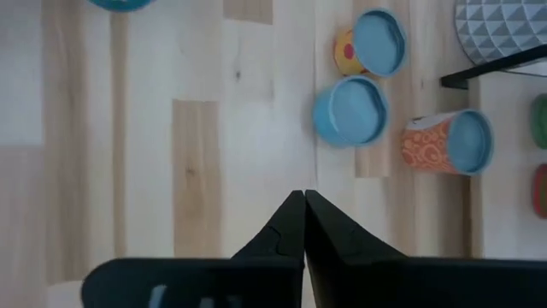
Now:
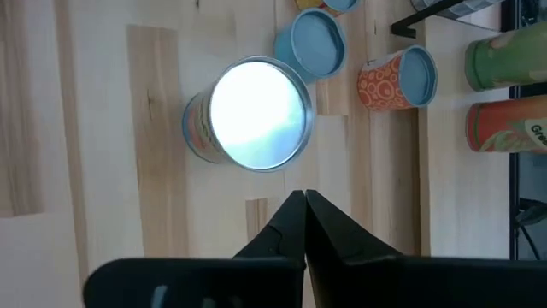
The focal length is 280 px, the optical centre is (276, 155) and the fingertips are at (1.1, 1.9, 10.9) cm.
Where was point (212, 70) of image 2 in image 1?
[250, 139]
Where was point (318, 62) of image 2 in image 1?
[357, 129]
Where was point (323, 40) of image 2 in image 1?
[364, 107]
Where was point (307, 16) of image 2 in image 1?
[347, 84]
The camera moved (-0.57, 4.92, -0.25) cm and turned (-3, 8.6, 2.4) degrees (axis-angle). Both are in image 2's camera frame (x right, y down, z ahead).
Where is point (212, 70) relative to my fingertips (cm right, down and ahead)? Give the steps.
Same point in image 1: (250, 139)
Lens distortion: small
Corrected for the turn = (250, 139) rotated by (3, -8.6, -2.4) degrees = (205, 126)
Shift in y = 126 − 70 = 56 px
Pixels from centre = 126 − 155 = -29 px
Depth = (focal length × move down − pixels from centre × move ahead) / shift = (280 × 4.92 − (-29) × (-0.25)) / 56 = (1377.6 − 7.25) / 56 = 1370.35 / 56 = 24.5 cm
Right of the camera = (x − centre x) × depth / focal length = (212 − 276) × 24.5 / 280 = -5.6 cm
Down from the camera = (y − centre y) × depth / focal length = (70 − 155) × 24.5 / 280 = -7.4 cm
Offset = (right, down, depth) − fingertips = (-5.6, -7.4, 24.5) − (1.1, 1.9, 10.9) = (-6.7, -9.3, 13.6) cm
If I closed now, would that point be between the fingertips? no
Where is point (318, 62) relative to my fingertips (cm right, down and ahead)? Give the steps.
Same point in image 1: (357, 129)
Lens distortion: small
Corrected for the turn = (357, 129) rotated by (3, -8.6, -2.4) degrees = (312, 113)
Shift in y = 113 − 62 = 51 px
Pixels from centre = 113 − 155 = -42 px
Depth = (focal length × move down − pixels from centre × move ahead) / shift = (280 × 4.92 − (-42) × (-0.25)) / 51 = (1377.6 − 10.5) / 51 = 1367.1 / 51 = 26.8 cm
Right of the camera = (x − centre x) × depth / focal length = (318 − 276) × 26.8 / 280 = 4.0 cm
Down from the camera = (y − centre y) × depth / focal length = (62 − 155) × 26.8 / 280 = -8.9 cm
Offset = (right, down, depth) − fingertips = (4.0, -8.9, 26.8) − (1.1, 1.9, 10.9) = (2.9, -10.8, 15.9) cm
If I closed now, would that point be between the fingertips? no
